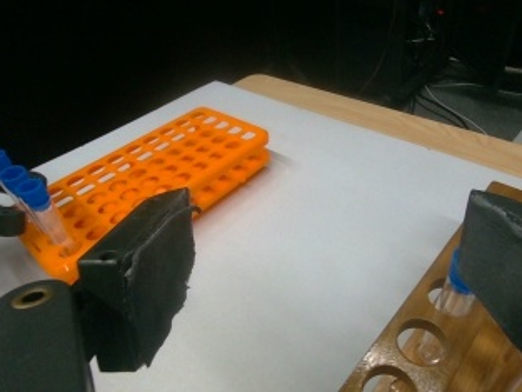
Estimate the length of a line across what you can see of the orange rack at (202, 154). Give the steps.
Actual size ≈ 24.2 cm
Edges: (29, 251), (256, 126)
Size in pixels = √((256 − 29)² + (251 − 126)²) = 259 px
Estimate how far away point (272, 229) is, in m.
0.352
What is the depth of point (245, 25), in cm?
151.4
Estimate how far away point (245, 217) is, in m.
0.368
